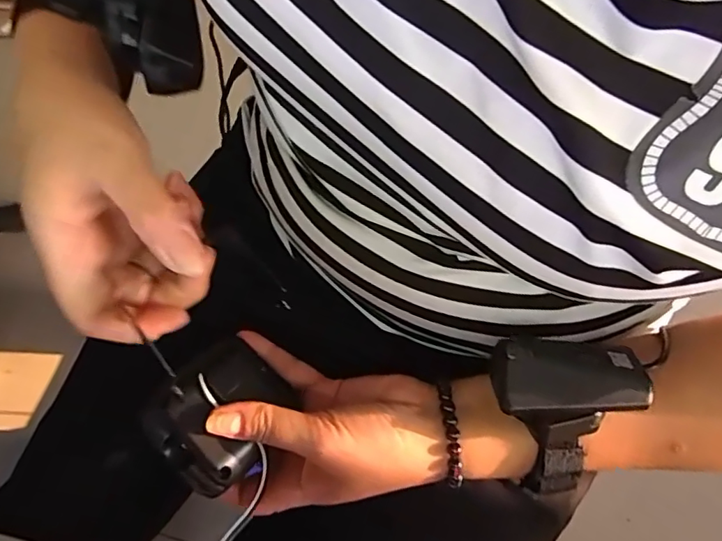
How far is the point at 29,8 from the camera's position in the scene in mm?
245

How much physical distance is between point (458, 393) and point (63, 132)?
22.6cm

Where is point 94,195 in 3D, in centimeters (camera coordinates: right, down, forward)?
(-11.4, -3.2, 22.9)

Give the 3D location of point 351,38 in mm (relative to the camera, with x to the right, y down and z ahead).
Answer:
(-3, -74, 170)

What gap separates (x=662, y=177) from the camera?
0.145 m

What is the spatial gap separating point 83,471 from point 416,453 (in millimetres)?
331

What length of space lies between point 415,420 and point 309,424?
5.4 cm

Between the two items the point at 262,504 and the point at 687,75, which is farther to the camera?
the point at 262,504

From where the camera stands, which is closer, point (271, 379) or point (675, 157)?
point (675, 157)

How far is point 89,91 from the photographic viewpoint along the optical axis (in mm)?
230

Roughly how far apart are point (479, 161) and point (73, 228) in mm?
168

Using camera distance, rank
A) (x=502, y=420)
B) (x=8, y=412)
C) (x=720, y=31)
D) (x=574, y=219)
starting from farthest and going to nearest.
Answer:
(x=8, y=412) > (x=502, y=420) > (x=574, y=219) > (x=720, y=31)

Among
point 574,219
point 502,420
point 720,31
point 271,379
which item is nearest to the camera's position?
point 720,31

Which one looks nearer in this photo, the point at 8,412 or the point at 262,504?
the point at 262,504

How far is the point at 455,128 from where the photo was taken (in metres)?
0.168

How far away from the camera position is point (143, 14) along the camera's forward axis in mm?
251

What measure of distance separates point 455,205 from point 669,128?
0.219 feet

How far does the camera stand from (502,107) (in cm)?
15.7

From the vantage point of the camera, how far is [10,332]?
37.54 inches

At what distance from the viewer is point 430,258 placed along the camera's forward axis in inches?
10.94

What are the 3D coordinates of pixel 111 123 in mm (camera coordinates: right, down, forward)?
(-106, -62, 227)

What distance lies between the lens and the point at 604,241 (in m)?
0.158

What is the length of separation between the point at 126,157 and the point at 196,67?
0.072 meters
